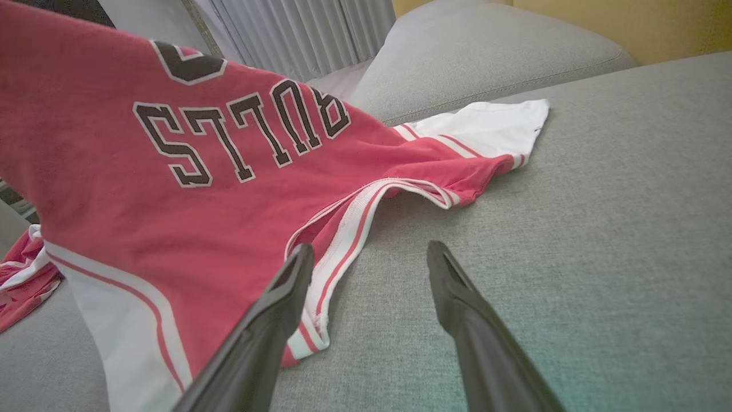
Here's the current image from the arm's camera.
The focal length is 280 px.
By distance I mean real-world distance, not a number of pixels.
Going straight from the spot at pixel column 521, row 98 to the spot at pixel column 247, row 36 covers four thousand seventy-six millimetres.
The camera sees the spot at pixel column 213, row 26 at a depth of three thousand one hundred twenty-one millimetres.
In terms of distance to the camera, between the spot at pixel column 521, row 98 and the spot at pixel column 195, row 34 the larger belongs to the spot at pixel column 195, row 34.
